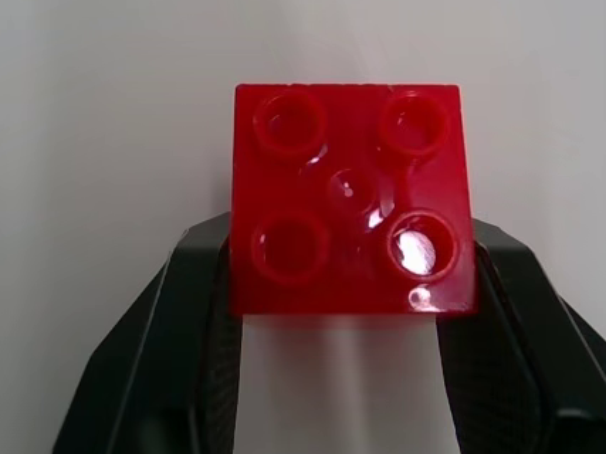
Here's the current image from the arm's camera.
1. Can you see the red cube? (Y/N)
Y
